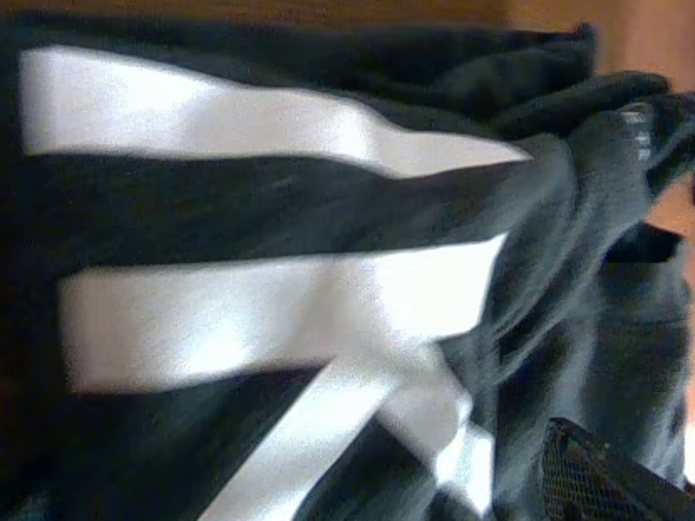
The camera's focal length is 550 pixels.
the spot at (181, 325) depth estimate (millimeters) = 72
the spot at (669, 332) camera depth (millimeters) = 173
distance from the spot at (560, 428) to the spot at (362, 317) (millimeters) = 38
the spot at (377, 350)-the spot at (692, 506) closer to camera = spot at (692, 506)
viewer distance to the spot at (560, 428) (millimeters) = 91
the spot at (203, 476) depth estimate (millimeters) = 72
the spot at (362, 317) depth (from camera) (millimeters) = 85
